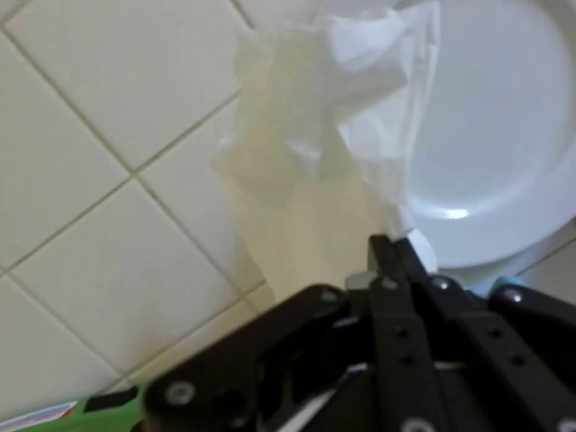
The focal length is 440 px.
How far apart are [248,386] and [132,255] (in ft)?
0.760

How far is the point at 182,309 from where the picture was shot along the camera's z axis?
317 millimetres

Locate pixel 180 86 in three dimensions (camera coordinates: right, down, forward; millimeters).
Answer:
(-63, -77, 264)

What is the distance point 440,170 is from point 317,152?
0.484ft

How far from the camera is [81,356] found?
328mm

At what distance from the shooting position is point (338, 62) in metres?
0.149

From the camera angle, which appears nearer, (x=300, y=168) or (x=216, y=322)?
(x=300, y=168)

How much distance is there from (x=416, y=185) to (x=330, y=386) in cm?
19.0

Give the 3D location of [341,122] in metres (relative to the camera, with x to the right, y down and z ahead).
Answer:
(0.019, -0.034, 0.158)

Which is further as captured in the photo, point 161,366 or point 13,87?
point 161,366

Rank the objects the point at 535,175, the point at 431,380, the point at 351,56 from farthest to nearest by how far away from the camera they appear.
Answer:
1. the point at 535,175
2. the point at 351,56
3. the point at 431,380

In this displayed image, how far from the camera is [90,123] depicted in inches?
10.62

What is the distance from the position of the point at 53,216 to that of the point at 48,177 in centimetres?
2.5

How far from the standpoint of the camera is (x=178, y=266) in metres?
0.305

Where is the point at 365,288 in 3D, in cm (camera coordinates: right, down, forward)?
(2.4, 2.2, 13.4)

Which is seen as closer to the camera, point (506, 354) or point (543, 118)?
point (506, 354)

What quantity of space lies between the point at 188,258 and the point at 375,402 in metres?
0.238

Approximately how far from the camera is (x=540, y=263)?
0.316m

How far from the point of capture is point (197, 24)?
0.828 ft

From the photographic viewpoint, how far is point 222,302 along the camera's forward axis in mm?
316

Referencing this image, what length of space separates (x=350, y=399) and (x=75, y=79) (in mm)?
248

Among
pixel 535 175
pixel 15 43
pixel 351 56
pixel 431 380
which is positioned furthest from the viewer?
pixel 535 175

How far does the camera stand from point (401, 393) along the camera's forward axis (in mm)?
76
